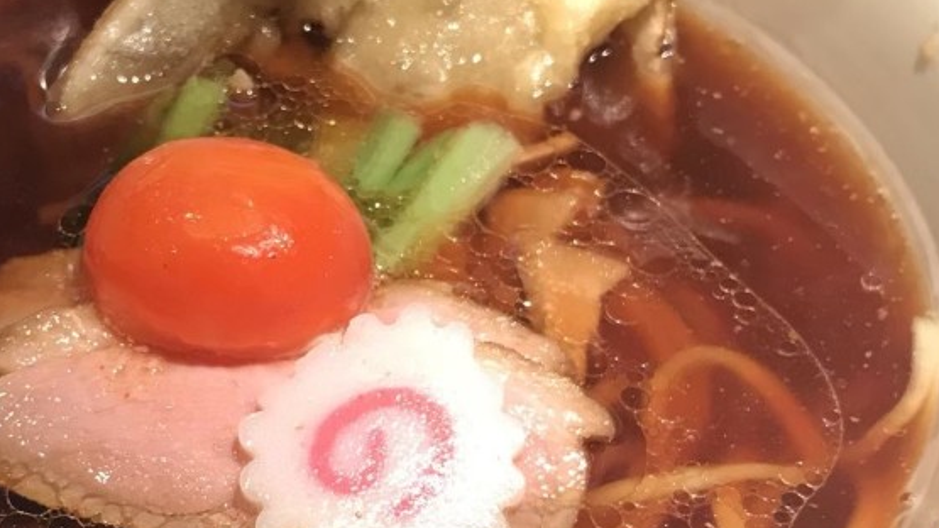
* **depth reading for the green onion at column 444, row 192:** 321 mm
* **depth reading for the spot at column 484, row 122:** 331 mm
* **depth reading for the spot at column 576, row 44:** 328 mm
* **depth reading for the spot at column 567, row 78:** 332 mm
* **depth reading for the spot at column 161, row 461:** 293 mm
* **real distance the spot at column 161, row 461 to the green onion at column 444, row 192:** 56 mm
